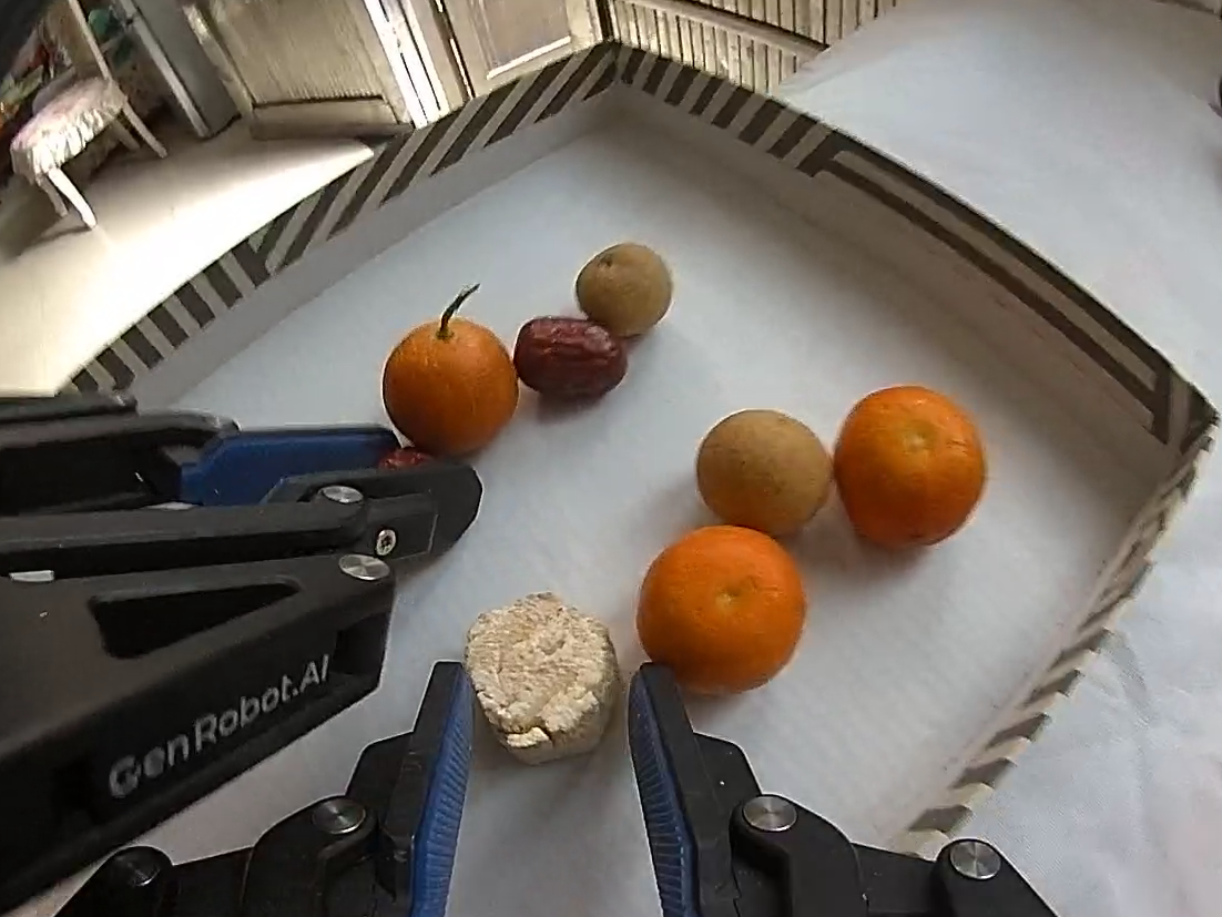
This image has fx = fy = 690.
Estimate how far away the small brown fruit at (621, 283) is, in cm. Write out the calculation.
Physical size ~ 2.2 cm
Opposite edges: (595, 257), (659, 320)
Size in pixels = sqrt((659 - 595)**2 + (320 - 257)**2) = 90 px
Distance from the camera = focal length * physical size / size in pixels = 690 * 2.2 / 90 = 16.9 cm
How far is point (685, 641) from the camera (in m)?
0.116
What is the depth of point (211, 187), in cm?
190.1
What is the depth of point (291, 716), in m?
0.075
